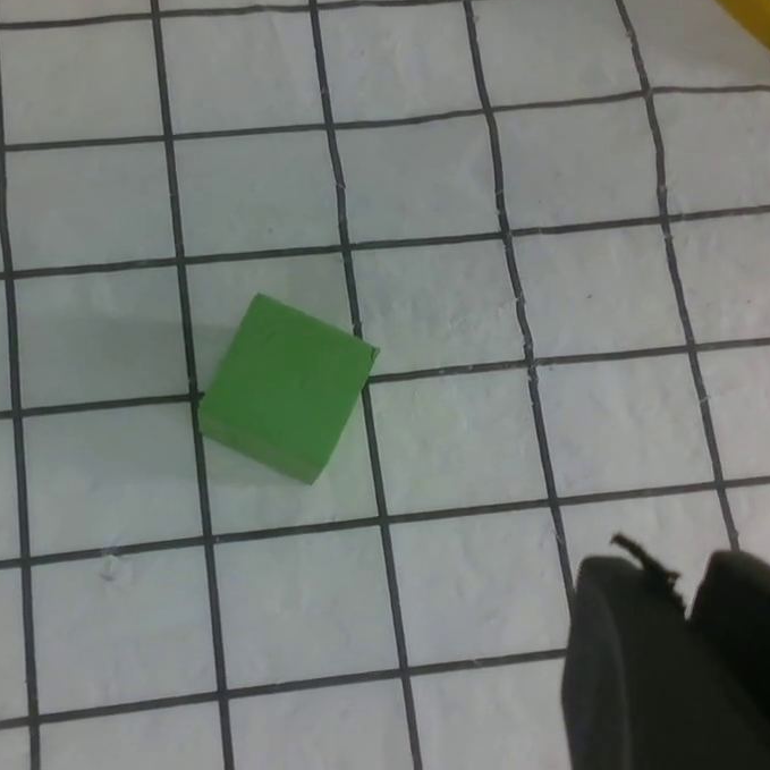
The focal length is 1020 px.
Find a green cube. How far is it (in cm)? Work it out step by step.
Position in the image: (289, 382)
Edges: (253, 457), (318, 320)
Apparent size = sqrt((318 - 253)^2 + (457 - 320)^2) = 152 px
True size ≈ 4.0 cm
Distance from the camera = focal length * true size / apparent size = 1020 * 4.0 / 152 = 26.8 cm
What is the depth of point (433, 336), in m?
0.298
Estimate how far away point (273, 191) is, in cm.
30.5
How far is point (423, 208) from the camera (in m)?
0.308
